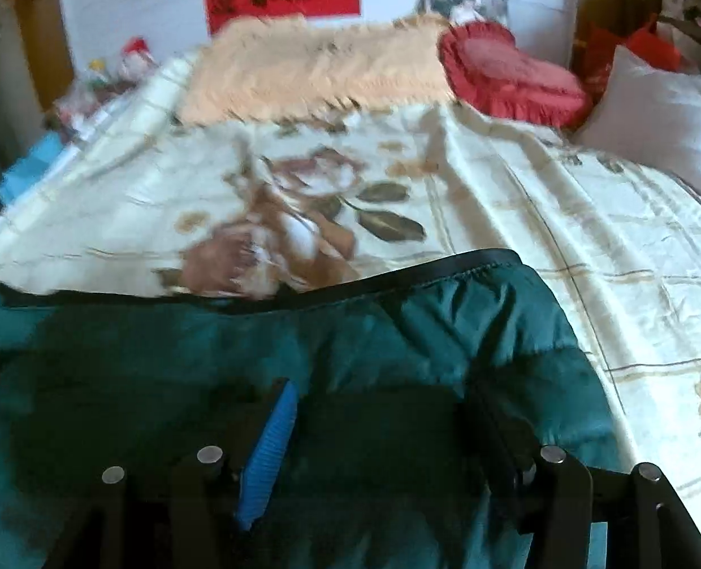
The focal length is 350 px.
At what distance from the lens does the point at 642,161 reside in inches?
16.99

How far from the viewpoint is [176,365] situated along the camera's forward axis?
4.95 inches

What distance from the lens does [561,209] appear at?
0.31 m

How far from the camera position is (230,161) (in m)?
0.44

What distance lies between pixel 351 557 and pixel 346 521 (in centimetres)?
1.1

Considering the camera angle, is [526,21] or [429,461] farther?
[526,21]

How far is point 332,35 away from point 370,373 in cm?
89.4

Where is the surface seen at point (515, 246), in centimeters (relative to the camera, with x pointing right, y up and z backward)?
(13.6, 3.2, -26.4)

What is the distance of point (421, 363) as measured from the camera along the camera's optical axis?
11.7cm

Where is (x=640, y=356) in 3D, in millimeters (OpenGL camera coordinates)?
(210, -51, -185)

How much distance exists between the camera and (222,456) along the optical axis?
6.9cm

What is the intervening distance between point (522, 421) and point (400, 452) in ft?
0.12

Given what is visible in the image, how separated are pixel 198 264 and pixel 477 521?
294 mm

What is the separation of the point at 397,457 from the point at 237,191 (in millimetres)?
352

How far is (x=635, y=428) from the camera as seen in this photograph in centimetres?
15.2

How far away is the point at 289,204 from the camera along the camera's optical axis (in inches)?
12.66

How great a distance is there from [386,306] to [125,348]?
11.7 cm

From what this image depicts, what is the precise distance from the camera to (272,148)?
452 millimetres

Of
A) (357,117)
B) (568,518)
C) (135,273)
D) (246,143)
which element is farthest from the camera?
(357,117)

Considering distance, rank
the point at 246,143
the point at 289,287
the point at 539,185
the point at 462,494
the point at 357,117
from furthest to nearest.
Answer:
the point at 357,117 > the point at 246,143 > the point at 539,185 > the point at 289,287 > the point at 462,494

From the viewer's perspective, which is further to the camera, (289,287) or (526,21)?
(526,21)

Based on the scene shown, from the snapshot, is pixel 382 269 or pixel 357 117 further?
pixel 357 117

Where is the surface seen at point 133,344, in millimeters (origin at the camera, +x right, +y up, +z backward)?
(-97, -26, -133)
